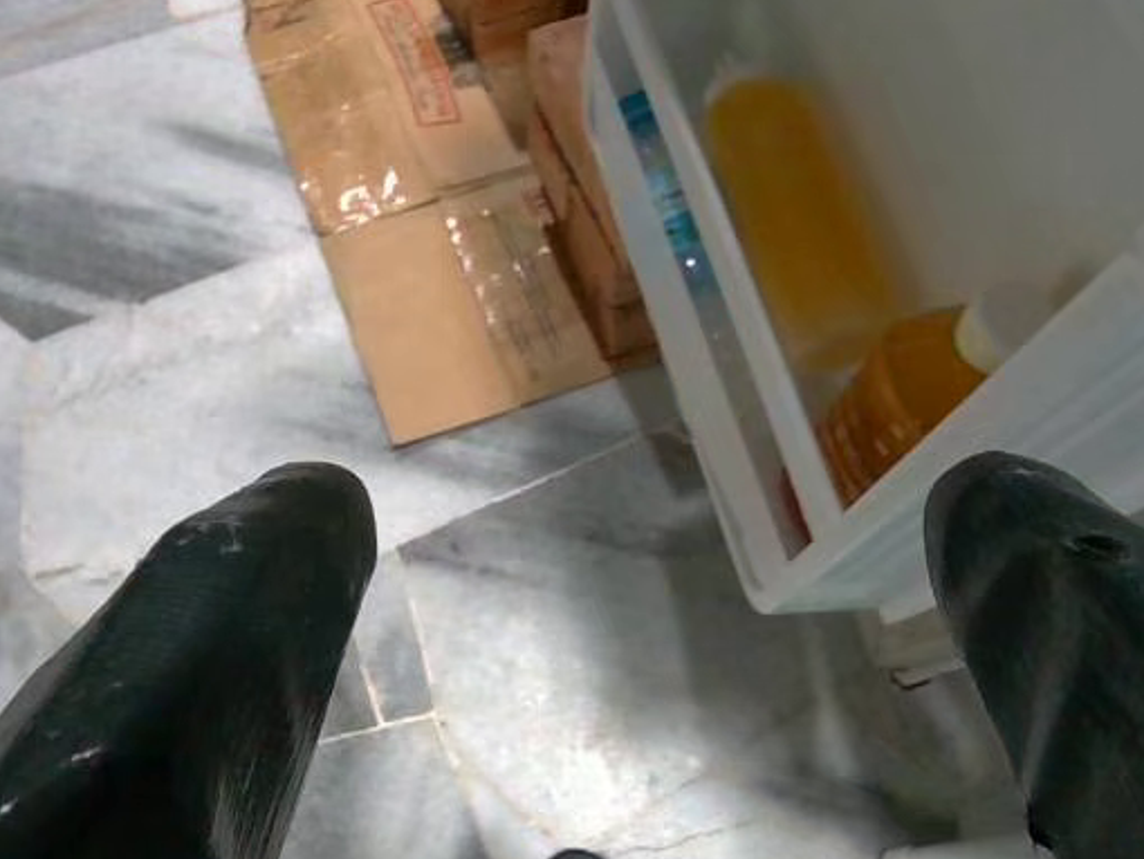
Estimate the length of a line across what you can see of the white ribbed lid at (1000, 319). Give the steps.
Physical size ≈ 3.1 cm
Opposite edges: (963, 357), (1033, 287)
Size in the image = √((1033 - 963)² + (357 - 287)²) = 99 px
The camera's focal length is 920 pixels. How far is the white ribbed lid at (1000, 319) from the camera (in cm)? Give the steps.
Depth = focal length × physical size / size in the image = 920 × 3.1 / 99 = 28.8 cm
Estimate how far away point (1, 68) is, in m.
0.911
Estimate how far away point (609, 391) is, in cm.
81.1
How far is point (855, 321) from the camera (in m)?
0.415
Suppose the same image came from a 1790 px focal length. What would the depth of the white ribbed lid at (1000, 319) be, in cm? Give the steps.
Depth = focal length × physical size / size in the image = 1790 × 3.1 / 99 = 56.1 cm
